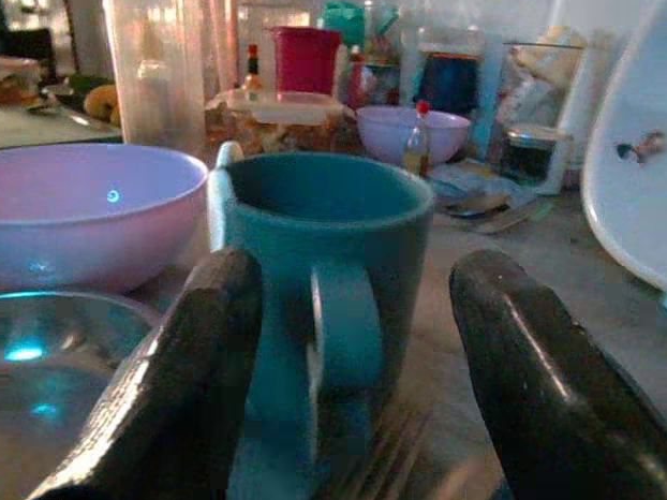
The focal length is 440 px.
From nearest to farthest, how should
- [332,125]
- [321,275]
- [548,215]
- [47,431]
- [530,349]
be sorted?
[530,349]
[321,275]
[47,431]
[548,215]
[332,125]

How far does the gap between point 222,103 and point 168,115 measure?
0.234 feet

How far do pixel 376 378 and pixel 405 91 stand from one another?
60.5 cm

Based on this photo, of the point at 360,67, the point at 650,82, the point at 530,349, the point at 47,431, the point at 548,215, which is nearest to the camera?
the point at 530,349

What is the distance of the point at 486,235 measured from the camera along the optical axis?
0.361 meters

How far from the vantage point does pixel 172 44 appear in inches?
18.45

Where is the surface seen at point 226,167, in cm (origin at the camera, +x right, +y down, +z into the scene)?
(-4.4, -3.4, 17.7)

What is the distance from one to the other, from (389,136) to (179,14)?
25.9 cm

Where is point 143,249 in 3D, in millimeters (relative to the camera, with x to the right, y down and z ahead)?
(-92, 0, 209)

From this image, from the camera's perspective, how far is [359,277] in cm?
12.1

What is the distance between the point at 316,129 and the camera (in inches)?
19.81

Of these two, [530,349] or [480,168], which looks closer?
[530,349]

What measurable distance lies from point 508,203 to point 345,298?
1.117 ft

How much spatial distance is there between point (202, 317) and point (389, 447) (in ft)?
0.370

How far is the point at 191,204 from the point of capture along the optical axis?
0.226 meters

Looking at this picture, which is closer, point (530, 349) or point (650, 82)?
point (530, 349)

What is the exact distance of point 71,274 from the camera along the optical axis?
0.197 metres

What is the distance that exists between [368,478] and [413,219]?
85 millimetres

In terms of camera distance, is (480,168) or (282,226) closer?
(282,226)

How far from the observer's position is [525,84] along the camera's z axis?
49.8 centimetres

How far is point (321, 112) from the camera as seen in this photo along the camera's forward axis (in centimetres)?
49.5

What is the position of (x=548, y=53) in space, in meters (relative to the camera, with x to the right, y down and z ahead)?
(0.239, -0.219, 0.480)

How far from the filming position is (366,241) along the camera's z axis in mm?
129
